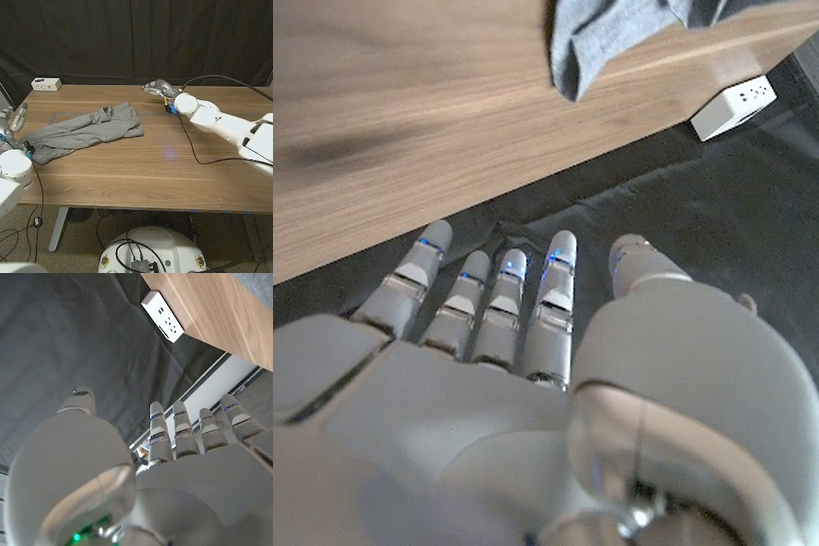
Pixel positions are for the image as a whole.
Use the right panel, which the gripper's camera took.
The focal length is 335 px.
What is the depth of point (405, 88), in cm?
18.3
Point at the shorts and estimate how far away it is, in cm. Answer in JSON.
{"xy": [627, 31], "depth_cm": 22.6}
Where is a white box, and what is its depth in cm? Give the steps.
Position in the image: (736, 103)
Edge pixels: (695, 129), (769, 84)
Size in pixels = sqrt((769 - 695)^2 + (129 - 84)^2) = 87 px
Actual size: about 14.4 cm
Depth = focal length * actual size / size in pixels = 335 * 14.4 / 87 = 55.4 cm
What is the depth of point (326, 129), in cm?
17.9
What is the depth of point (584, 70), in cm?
23.8
